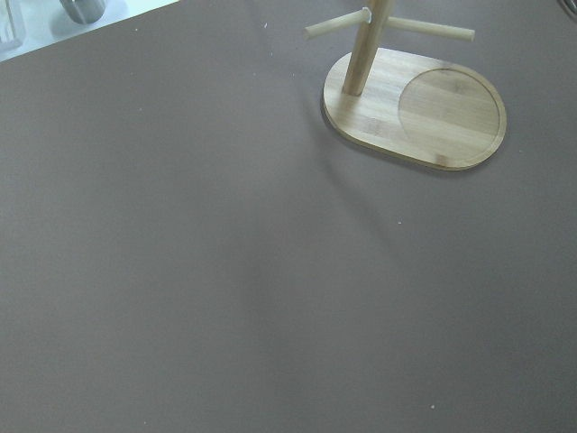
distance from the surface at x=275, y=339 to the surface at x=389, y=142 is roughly 25.3 cm
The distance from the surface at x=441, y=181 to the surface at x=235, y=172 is 23.5 cm.
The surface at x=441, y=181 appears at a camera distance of 47.9 cm.
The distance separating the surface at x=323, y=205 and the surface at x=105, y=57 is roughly 32.1 cm.
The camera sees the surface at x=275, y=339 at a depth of 42.9 cm.
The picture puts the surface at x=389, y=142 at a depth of 48.2 cm.
